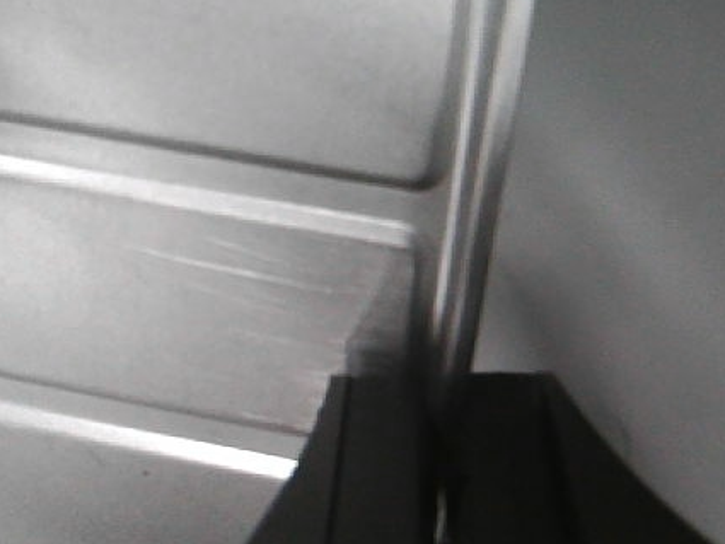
Quick one: depth of the spot at pixel [526, 505]? -> The spot at pixel [526, 505] lies at roughly 84 millimeters from the camera.
Depth reading at the spot at pixel [369, 376]? -> The camera sees the spot at pixel [369, 376] at a depth of 126 millimeters.
I want to know how far the spot at pixel [307, 416] is from the camera. -> From the lens, the spot at pixel [307, 416] is about 143 millimeters away.
Need depth of the spot at pixel [485, 225] from the camera. -> Measured from the camera, the spot at pixel [485, 225] is 114 millimeters away.
Is the spot at pixel [604, 532] or is the spot at pixel [116, 116] the farther one from the camera? -> Ranking the spot at pixel [604, 532] and the spot at pixel [116, 116] by depth, the farther comes out as the spot at pixel [116, 116].
